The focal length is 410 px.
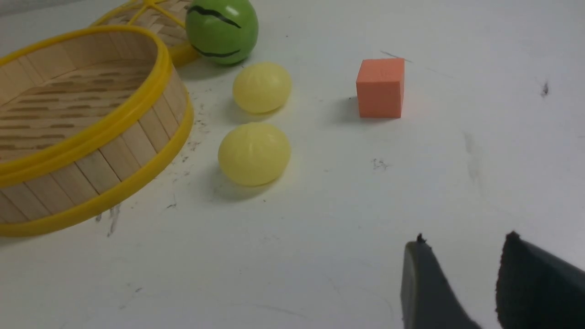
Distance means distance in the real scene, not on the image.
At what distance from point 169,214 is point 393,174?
6.61 inches

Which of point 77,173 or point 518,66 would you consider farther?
point 518,66

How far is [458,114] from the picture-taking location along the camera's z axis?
329 millimetres

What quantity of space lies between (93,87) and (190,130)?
0.126 meters

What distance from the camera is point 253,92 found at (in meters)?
0.358

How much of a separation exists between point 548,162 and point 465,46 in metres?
0.165

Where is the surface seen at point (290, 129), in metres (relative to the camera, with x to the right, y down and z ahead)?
(-0.009, -0.037, 0.358)

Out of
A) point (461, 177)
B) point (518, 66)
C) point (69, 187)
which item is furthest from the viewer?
point (518, 66)

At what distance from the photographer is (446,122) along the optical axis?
12.76 inches

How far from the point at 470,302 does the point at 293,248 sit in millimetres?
107

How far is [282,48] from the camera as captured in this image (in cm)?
46.7

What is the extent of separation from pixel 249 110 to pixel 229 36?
0.099 m

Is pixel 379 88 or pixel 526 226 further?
pixel 379 88

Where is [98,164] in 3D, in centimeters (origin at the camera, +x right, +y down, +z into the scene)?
(-14.9, -0.5, 30.6)

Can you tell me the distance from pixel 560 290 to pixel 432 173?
209 mm

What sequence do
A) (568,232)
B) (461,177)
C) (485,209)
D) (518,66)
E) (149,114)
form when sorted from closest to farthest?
(568,232), (485,209), (461,177), (149,114), (518,66)

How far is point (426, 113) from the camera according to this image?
1.106ft

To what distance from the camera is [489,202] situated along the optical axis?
26.4 centimetres

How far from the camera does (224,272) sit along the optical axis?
0.264 metres

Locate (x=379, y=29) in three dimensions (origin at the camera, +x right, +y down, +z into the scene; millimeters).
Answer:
(86, -156, 454)

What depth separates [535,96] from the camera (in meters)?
0.325

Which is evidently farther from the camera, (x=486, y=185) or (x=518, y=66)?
(x=518, y=66)

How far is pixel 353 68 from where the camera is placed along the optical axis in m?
0.408
